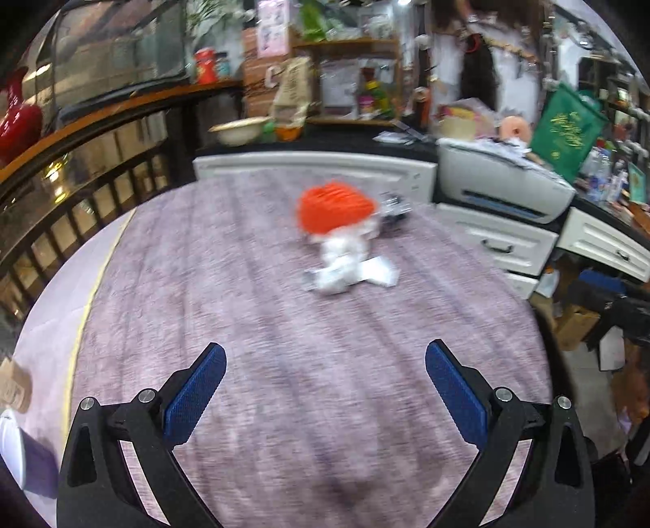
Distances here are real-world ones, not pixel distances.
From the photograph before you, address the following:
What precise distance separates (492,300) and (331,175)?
0.388 meters

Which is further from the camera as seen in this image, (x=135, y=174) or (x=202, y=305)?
(x=135, y=174)

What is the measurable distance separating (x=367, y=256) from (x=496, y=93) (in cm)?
91.3

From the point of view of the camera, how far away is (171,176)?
3.970 feet

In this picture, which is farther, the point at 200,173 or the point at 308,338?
the point at 200,173

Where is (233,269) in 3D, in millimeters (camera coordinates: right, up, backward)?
(-104, 3, -269)

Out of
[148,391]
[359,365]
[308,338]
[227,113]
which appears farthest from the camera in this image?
[227,113]

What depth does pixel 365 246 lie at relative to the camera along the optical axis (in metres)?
0.268

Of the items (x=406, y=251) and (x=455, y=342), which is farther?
(x=406, y=251)

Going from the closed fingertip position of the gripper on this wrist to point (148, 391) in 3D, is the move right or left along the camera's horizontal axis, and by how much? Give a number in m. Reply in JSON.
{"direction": "left", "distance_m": 0.063}

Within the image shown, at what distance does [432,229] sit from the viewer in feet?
1.051

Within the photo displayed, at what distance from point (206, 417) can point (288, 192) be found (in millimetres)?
375

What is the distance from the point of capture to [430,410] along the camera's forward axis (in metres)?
0.145

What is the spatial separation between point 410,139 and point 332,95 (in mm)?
315

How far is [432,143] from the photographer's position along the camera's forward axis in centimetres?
59.1

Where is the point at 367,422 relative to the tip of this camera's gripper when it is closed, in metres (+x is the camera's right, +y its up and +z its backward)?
(0.028, -0.066, -0.013)

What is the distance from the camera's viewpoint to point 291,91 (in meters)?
0.571

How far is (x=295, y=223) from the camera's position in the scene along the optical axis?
341mm

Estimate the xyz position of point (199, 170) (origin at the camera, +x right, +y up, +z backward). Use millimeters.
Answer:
(-455, 365, -760)

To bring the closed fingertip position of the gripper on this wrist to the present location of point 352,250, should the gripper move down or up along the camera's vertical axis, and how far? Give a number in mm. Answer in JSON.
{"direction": "up", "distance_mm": 58}

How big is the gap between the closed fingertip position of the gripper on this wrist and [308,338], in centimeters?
7.2

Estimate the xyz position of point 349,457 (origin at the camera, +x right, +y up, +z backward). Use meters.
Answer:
(0.015, -0.117, -0.125)

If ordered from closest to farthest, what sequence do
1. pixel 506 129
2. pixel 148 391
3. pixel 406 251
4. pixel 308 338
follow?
1. pixel 148 391
2. pixel 308 338
3. pixel 406 251
4. pixel 506 129

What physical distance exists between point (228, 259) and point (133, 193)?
4.160 feet

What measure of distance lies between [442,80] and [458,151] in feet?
1.568

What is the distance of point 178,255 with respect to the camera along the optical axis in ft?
0.971

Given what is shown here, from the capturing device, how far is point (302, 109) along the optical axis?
0.594 meters
